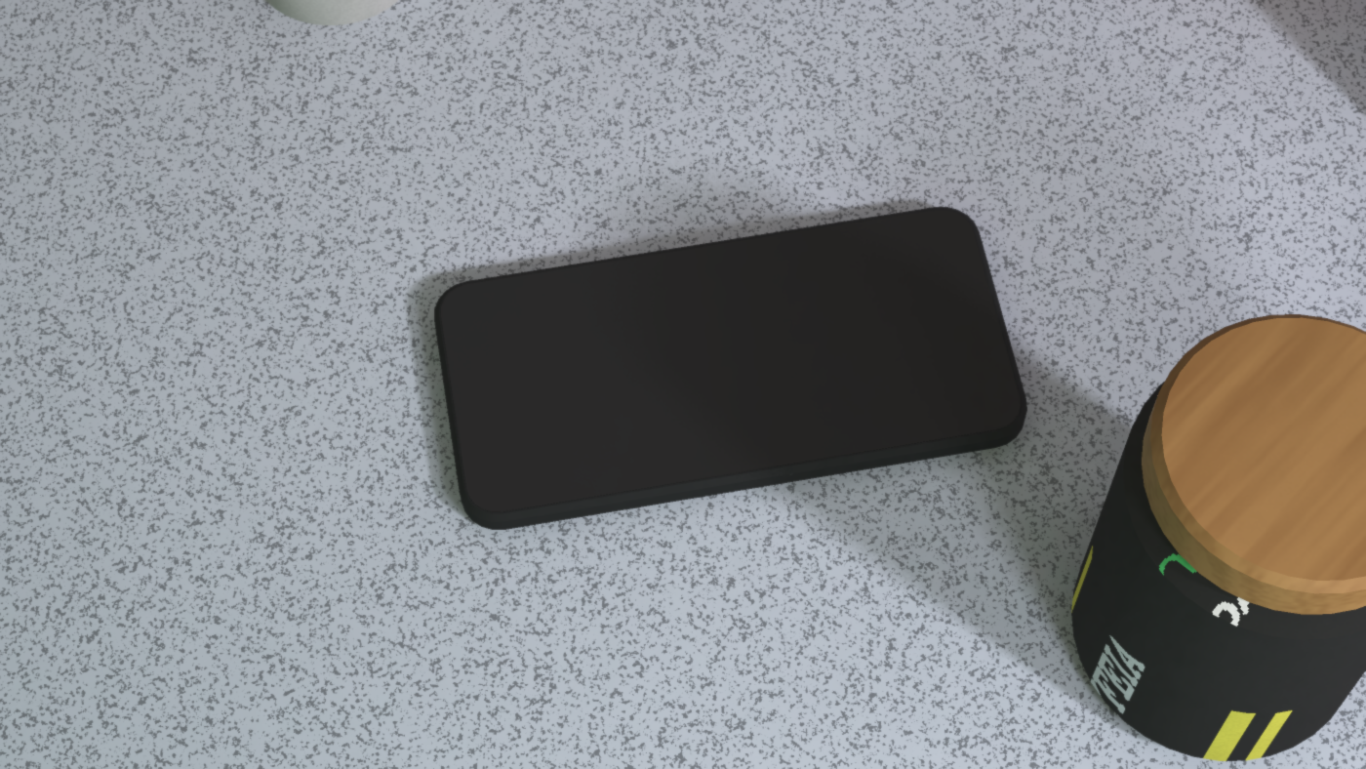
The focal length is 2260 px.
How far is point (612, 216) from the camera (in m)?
0.620
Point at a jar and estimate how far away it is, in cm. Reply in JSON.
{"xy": [1235, 545], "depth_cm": 45.8}
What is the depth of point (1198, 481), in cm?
46.5
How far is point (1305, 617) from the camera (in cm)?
46.8
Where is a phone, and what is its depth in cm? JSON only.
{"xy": [725, 367], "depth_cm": 58.8}
